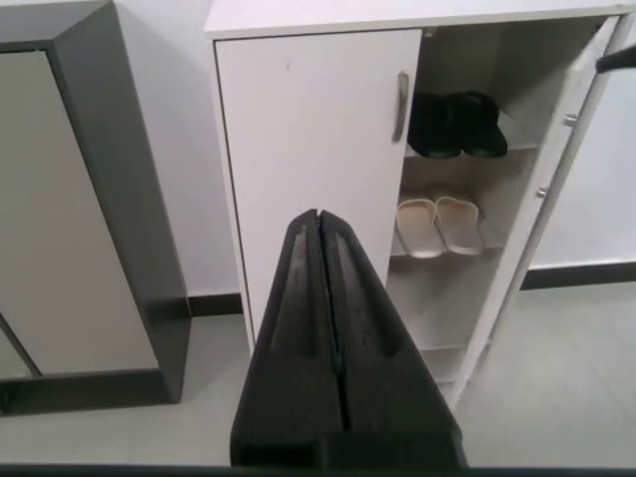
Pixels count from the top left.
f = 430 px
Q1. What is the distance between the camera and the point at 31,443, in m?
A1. 0.987 m

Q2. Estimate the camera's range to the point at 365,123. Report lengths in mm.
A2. 656 mm

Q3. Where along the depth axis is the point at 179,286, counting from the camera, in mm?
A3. 1144 mm

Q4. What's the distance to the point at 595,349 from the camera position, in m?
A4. 1.223 m

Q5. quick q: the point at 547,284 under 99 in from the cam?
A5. yes

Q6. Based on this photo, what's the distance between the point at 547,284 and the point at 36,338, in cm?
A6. 137.8 cm

